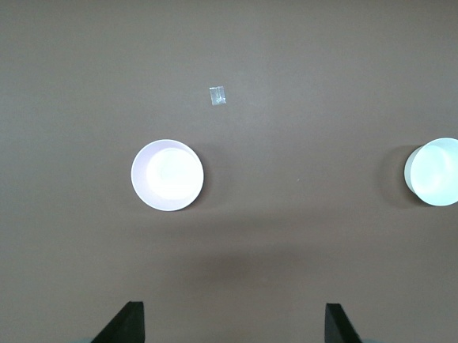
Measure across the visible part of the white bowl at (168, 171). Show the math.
True span ≈ 12.1 cm
Edges: (167, 140), (167, 210)
Apparent span = 210 - 140 = 70 px
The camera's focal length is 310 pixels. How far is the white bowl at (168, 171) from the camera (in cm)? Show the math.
Depth = focal length × true span / apparent span = 310 × 12.1 / 70 = 53.6 cm
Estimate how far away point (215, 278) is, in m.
0.587
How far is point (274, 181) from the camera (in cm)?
56.5
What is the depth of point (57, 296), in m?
0.578
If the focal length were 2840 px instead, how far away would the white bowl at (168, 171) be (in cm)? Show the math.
Depth = focal length × true span / apparent span = 2840 × 12.1 / 70 = 490.9 cm
